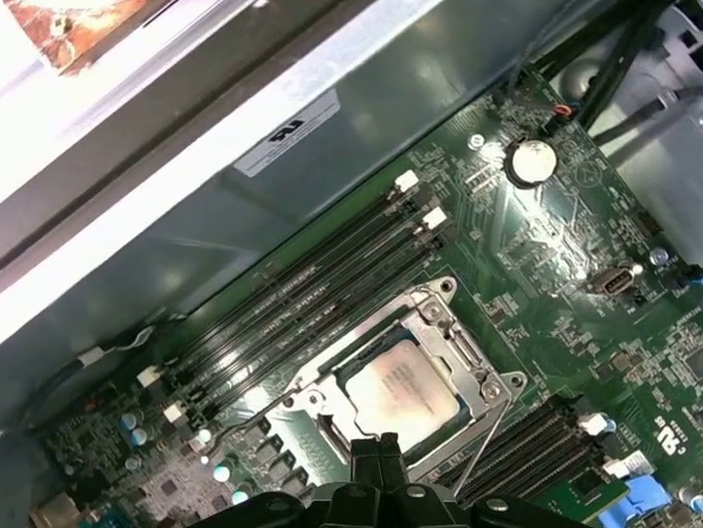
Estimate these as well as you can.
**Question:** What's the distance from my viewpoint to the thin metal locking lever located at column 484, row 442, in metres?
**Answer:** 0.219 m

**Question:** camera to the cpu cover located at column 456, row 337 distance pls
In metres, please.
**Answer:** 0.216 m

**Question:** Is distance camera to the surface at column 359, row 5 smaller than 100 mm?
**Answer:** Yes

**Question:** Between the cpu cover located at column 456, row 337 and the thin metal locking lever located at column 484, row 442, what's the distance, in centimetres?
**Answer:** 5.2 cm

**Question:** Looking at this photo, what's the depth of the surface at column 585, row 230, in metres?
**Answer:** 0.221 m

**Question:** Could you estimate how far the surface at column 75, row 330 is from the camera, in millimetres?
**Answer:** 148 mm

